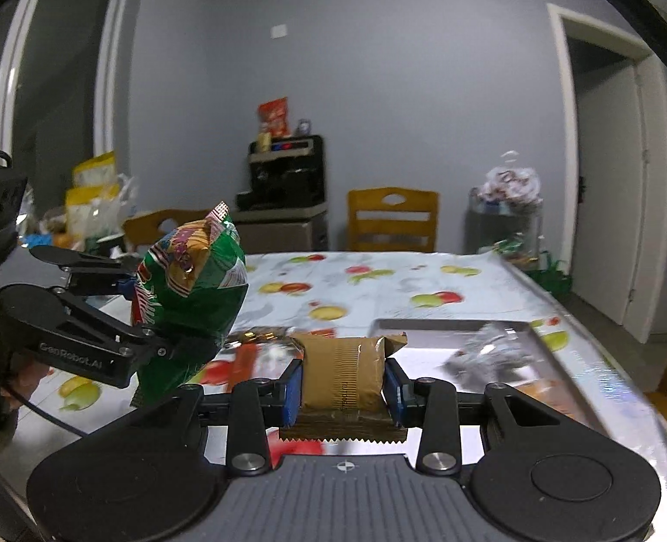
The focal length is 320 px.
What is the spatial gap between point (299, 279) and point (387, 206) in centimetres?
93.0

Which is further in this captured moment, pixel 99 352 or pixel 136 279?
pixel 136 279

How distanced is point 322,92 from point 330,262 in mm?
1190

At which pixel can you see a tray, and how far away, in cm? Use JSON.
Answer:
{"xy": [425, 327], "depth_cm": 36.6}

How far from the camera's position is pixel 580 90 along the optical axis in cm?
184.7

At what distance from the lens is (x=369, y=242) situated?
1579 millimetres

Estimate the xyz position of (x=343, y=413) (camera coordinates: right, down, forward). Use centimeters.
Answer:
(0.4, 5.6, 11.8)

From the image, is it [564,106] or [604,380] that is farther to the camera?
[564,106]

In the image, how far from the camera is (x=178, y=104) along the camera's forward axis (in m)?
1.412

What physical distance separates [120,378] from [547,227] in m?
1.857

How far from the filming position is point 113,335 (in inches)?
5.31

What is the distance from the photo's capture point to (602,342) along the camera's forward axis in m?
1.563

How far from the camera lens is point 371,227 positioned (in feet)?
4.928

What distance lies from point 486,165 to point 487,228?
329mm

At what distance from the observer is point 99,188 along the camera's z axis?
0.860 meters

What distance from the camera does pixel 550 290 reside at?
1.397m

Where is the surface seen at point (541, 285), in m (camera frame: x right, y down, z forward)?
(1.056, 0.061, 1.404)

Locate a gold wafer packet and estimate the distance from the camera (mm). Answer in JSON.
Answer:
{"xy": [344, 373], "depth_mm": 126}

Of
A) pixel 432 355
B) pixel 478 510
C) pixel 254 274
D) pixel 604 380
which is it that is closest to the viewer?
pixel 478 510
